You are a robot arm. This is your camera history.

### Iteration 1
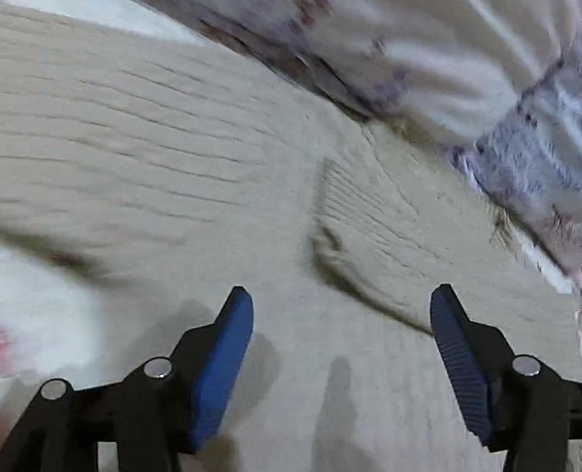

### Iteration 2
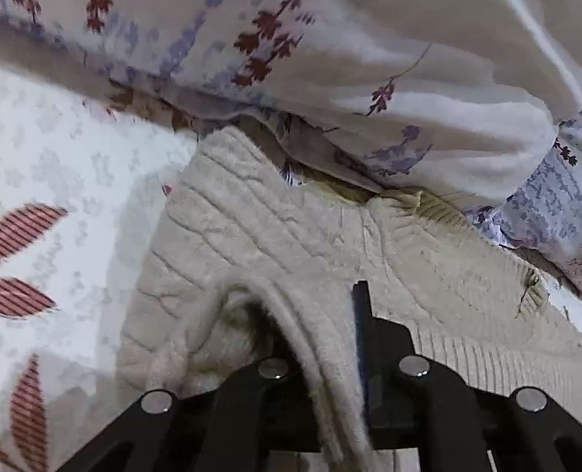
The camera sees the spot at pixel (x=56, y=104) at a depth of 5.0in.
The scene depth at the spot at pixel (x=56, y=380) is 3.6in.
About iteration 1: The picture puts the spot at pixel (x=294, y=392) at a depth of 5.7in.
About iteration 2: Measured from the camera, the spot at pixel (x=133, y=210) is 5.3in away.
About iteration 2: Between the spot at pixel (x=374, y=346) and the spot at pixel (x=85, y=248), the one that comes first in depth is the spot at pixel (x=374, y=346).
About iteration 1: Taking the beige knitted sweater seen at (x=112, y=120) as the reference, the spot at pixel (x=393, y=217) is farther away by 3.8in.
